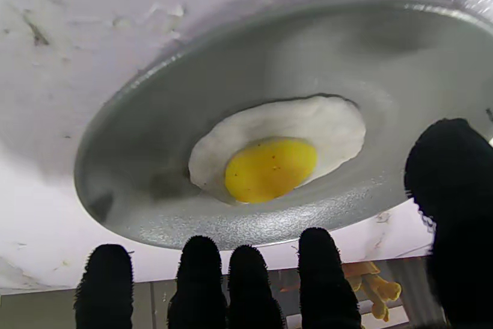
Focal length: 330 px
### To centre the grey plate seen at (415, 59) by extending the frame, which side should I extend, left or right?
Right

### For a grab at the centre of this view, which way would the grab be too far relative to the grey plate seen at (415, 59), left or right?
Left

